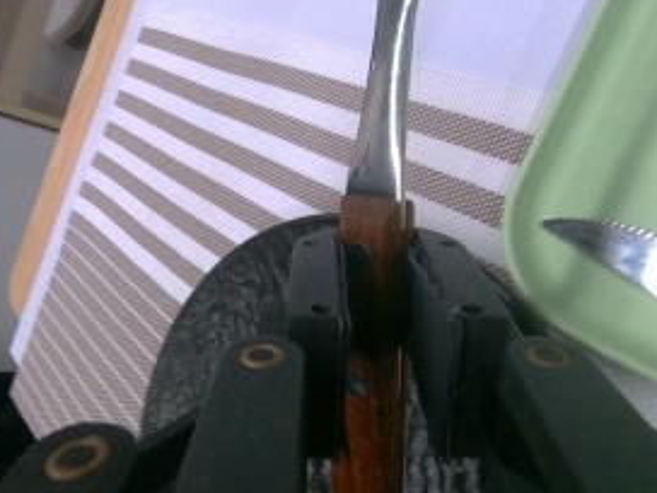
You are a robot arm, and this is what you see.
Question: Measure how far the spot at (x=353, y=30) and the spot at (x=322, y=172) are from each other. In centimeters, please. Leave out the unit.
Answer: 6.6

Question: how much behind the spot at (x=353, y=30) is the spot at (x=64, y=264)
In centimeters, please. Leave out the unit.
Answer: 13.4

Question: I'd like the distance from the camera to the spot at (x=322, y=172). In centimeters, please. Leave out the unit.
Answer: 23.2

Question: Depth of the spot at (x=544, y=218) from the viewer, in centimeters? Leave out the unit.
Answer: 16.6

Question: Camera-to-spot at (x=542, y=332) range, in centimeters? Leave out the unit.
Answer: 15.6

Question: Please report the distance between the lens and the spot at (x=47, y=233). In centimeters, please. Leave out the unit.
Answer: 44.0

